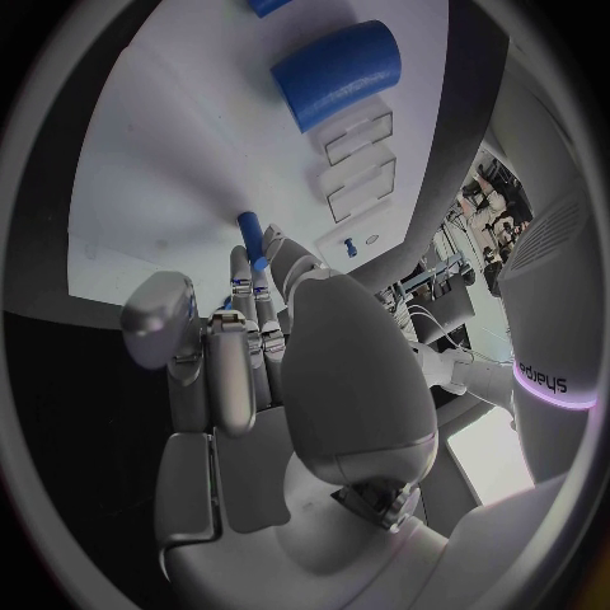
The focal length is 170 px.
Which has the lower depth value, point <168, 158> or the small blue peg near <250, 234>?
Answer: point <168, 158>
Is point <365, 191> less than 22 centimetres out from the lens?
Answer: yes
quick q: point <308, 221> under 30 centimetres from the cam?
Answer: yes
What's farther from the viewpoint: point <294, 230> or point <177, 205>?
Answer: point <294, 230>
Which is the more distant of point <428, 287> and point <394, 201>?
Answer: point <428, 287>
I'm wondering how far the small blue peg near <250, 234> is from point <308, 221>. (Unit: centimetres) A rough figure will do. Say it as you would aloud.
Answer: eight centimetres
